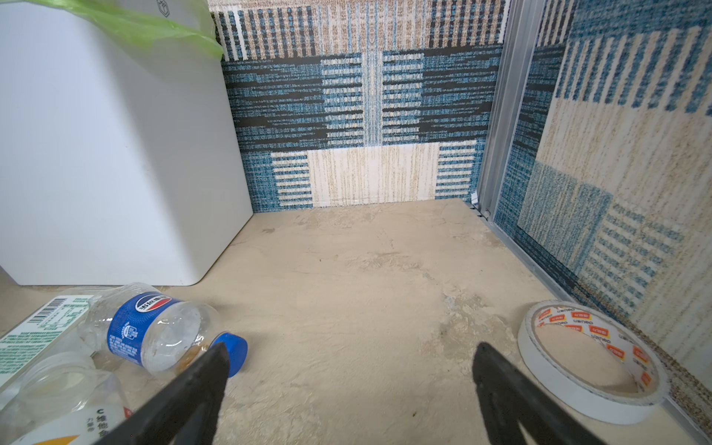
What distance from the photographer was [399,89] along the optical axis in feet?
1.430

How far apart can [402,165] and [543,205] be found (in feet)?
0.772

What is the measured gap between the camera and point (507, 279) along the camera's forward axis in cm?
31.2

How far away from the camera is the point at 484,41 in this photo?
403mm

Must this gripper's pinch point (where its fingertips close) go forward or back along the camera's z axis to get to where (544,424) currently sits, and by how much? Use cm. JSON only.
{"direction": "back", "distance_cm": 3.2}

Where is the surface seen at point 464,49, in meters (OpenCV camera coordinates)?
(0.183, -0.259, 0.409)

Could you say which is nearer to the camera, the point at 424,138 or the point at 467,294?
the point at 467,294

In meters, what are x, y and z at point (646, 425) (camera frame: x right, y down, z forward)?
(0.211, 0.139, 0.180)

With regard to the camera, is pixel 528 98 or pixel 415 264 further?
pixel 528 98

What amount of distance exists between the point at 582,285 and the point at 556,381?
188 millimetres

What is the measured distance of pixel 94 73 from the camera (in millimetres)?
219

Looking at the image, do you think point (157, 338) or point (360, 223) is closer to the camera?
point (157, 338)

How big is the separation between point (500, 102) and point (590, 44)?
0.139 meters

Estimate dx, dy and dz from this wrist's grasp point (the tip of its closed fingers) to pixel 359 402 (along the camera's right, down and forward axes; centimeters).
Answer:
(0.7, 8.9, 11.1)

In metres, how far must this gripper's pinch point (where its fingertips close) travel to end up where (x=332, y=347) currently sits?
0.168

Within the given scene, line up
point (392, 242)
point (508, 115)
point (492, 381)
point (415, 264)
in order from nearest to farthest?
point (492, 381) < point (415, 264) < point (392, 242) < point (508, 115)

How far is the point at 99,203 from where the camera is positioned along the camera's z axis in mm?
274

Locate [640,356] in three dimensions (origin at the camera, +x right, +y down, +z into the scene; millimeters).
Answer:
(230, 102, 200)

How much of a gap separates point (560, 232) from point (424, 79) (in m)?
0.303

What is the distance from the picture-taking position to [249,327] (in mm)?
272

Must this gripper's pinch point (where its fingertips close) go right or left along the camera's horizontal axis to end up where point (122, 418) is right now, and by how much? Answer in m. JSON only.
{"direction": "left", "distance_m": 0.152}

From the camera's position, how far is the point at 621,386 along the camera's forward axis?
0.657 feet

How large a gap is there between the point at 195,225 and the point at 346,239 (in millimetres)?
211

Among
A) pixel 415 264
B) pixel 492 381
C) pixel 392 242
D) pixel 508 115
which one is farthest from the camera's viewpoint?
pixel 508 115

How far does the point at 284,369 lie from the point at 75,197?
27.9cm

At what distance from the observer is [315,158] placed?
19.01 inches

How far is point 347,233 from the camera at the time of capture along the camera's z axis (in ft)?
1.368
